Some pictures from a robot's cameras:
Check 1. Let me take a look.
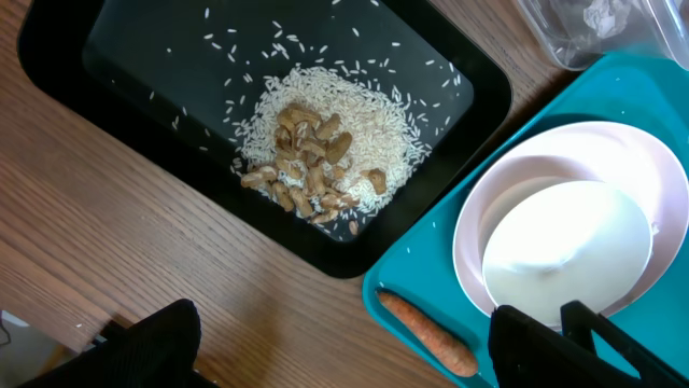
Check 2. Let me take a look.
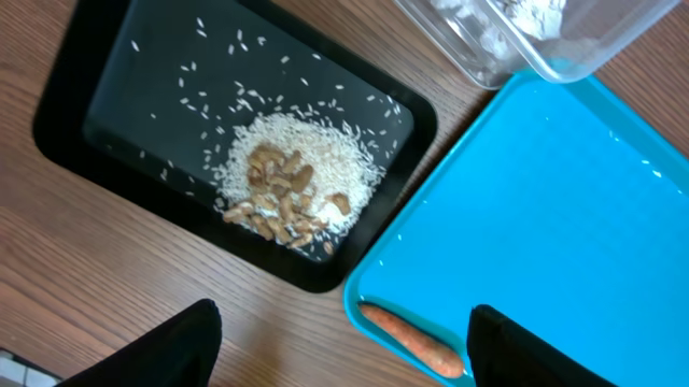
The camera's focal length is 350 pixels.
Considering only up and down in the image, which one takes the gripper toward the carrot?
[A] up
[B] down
B
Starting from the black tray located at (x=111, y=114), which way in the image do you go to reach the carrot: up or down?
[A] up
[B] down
B
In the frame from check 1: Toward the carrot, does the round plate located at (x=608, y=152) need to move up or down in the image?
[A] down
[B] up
A
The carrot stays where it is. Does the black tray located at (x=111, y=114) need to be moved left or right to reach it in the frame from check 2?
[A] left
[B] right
B
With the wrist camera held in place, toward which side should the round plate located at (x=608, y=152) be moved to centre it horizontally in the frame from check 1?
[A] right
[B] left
B
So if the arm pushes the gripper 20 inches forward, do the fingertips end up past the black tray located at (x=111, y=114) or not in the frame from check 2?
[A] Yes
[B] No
A
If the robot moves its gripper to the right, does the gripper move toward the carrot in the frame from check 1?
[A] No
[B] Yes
B
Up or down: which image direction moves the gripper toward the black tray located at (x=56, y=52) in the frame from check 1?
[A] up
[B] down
A
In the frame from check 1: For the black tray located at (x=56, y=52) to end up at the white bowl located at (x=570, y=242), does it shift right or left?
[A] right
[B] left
A
